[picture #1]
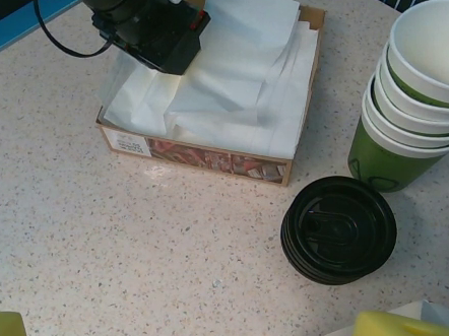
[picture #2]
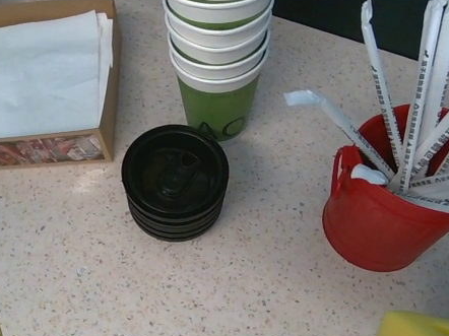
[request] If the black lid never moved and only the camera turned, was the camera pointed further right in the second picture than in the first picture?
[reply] yes
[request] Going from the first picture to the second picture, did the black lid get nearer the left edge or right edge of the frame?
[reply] left edge
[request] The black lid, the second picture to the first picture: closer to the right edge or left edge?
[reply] right edge
